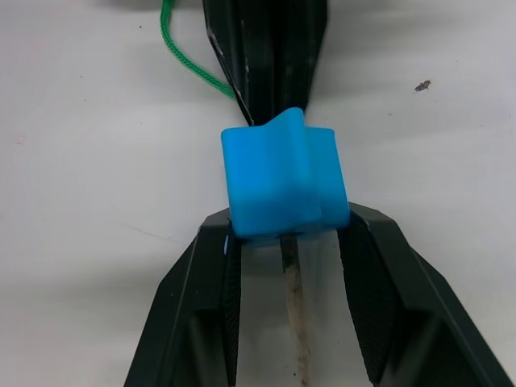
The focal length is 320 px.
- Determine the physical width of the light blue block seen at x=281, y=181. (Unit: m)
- Approx. 0.031 m
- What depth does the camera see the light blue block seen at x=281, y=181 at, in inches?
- Approx. 3.0 in
